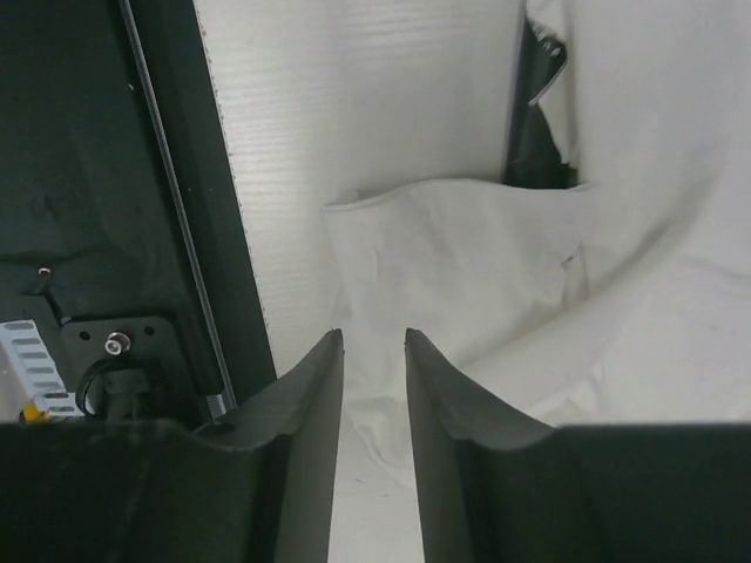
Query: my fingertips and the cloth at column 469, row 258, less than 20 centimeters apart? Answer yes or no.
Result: Yes
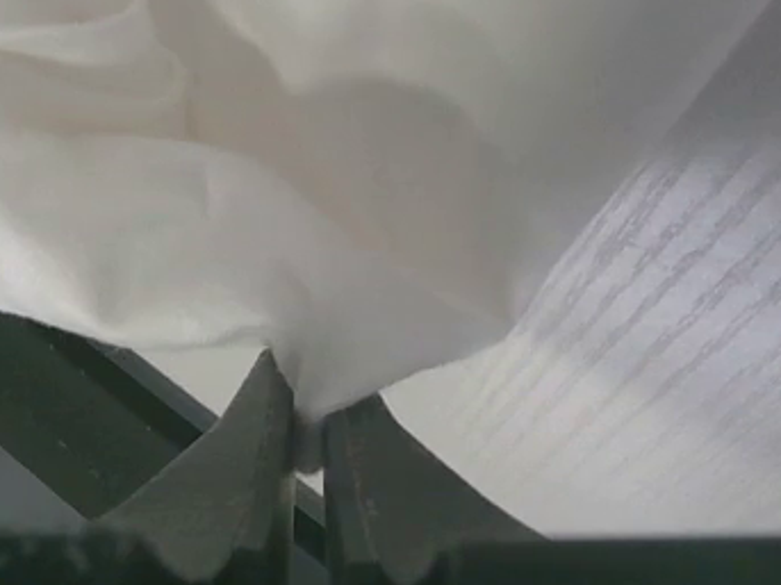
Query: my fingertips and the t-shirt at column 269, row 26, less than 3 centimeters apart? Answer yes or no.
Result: No
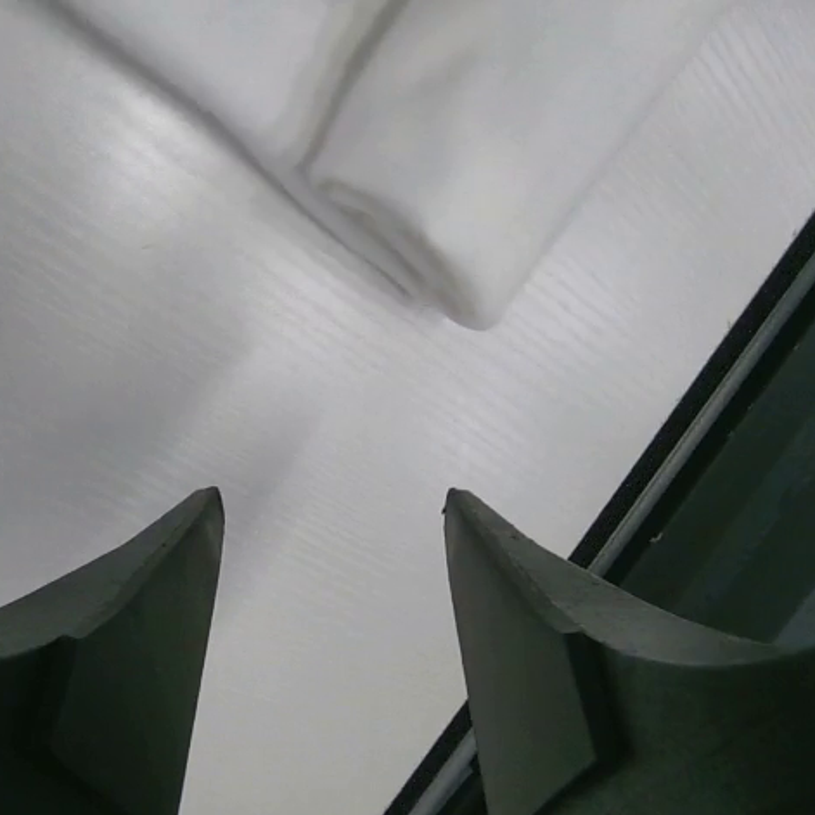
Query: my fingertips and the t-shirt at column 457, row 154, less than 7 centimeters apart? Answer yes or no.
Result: No
